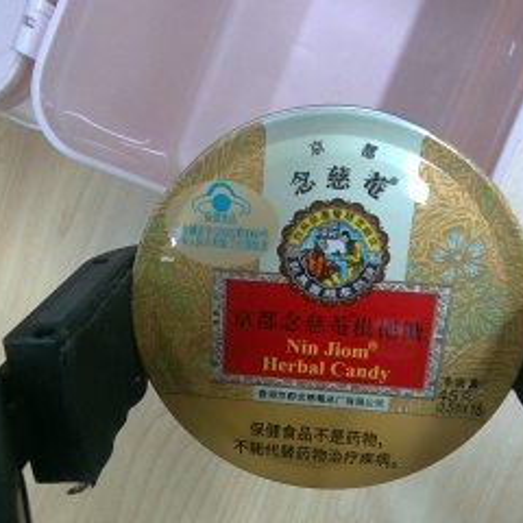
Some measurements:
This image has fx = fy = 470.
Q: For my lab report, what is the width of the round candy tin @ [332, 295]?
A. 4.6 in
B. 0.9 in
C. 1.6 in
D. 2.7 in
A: D. 2.7 in
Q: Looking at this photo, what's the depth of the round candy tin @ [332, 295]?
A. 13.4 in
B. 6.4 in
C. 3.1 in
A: C. 3.1 in
